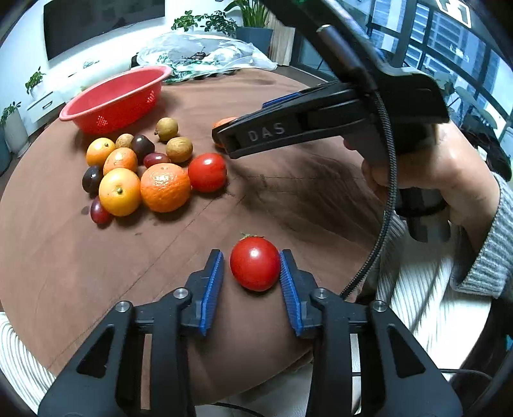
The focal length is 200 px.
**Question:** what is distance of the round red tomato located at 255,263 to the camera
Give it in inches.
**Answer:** 4.1 inches

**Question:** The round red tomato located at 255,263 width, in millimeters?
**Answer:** 29 millimeters

